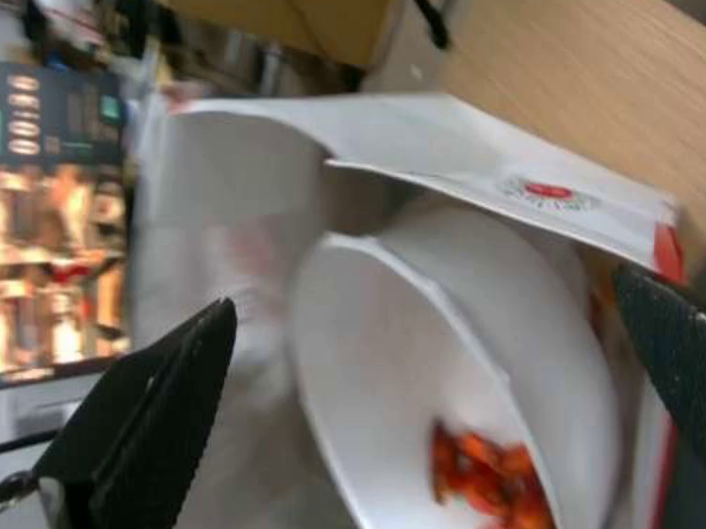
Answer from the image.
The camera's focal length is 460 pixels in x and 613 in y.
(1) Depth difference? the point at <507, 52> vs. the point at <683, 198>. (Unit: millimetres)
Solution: 120 mm
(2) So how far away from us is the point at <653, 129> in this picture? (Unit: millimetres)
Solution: 330 mm
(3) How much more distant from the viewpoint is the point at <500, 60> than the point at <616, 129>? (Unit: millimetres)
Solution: 90 mm
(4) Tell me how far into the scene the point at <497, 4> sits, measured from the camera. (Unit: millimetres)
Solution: 444 mm
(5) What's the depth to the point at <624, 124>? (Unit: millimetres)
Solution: 346 mm
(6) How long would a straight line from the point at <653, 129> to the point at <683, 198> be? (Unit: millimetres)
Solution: 45 mm
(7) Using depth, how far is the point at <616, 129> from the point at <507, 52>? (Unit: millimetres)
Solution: 126 mm
